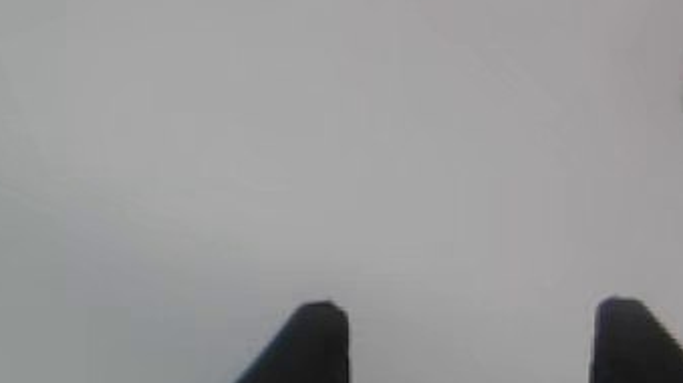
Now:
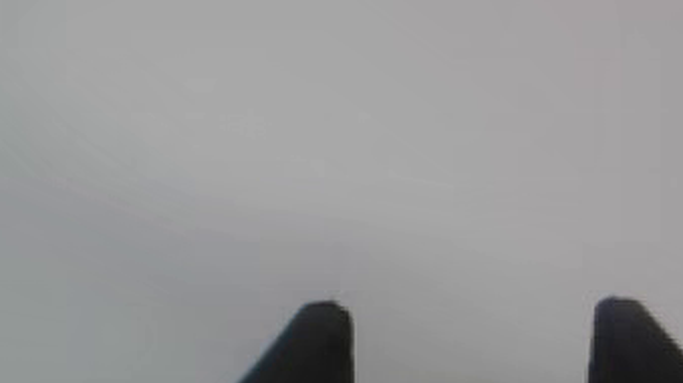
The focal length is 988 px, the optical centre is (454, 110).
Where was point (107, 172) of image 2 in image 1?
[79, 236]
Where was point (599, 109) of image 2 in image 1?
[566, 172]
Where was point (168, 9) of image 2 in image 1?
[143, 74]
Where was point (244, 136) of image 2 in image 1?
[216, 199]
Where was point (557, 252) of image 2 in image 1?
[525, 315]
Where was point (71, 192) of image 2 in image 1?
[42, 256]
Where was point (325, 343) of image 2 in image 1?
on the gripper
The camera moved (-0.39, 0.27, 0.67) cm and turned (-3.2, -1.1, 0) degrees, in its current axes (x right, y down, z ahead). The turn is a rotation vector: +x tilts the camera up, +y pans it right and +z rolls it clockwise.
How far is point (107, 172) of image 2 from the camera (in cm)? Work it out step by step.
Same point in image 1: (79, 236)
Lens distortion: small
Without the rotation = (79, 236) rotated by (3.2, 1.1, 0) degrees = (103, 180)
Disparity in y = 180 - 172 = 8 px, too small to triangulate
Depth by eye ≈ 30.3 cm
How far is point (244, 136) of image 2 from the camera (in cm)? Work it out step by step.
Same point in image 1: (216, 199)
Lens distortion: small
Without the rotation = (216, 199) rotated by (3.2, 1.1, 0) degrees = (237, 143)
Disparity in x = 237 - 244 = -7 px, too small to triangulate
Depth by eye ≈ 30.9 cm
